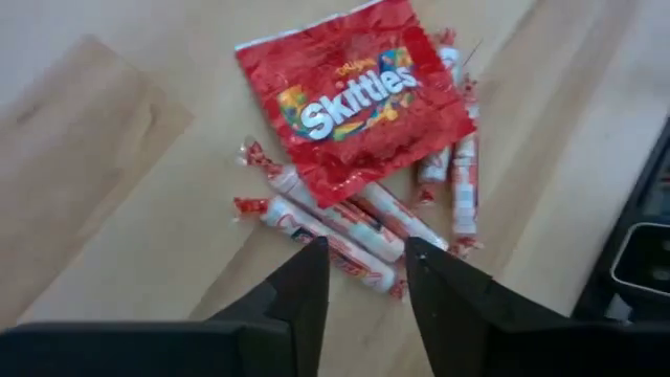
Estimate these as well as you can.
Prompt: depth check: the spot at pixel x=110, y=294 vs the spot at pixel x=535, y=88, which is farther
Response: the spot at pixel x=535, y=88

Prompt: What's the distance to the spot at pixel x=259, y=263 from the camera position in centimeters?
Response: ~14 centimeters

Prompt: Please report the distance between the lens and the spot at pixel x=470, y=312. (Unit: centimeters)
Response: ~6 centimeters

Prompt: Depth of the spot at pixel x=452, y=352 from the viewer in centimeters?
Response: ~7 centimeters

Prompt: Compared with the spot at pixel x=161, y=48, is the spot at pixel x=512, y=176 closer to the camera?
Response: no

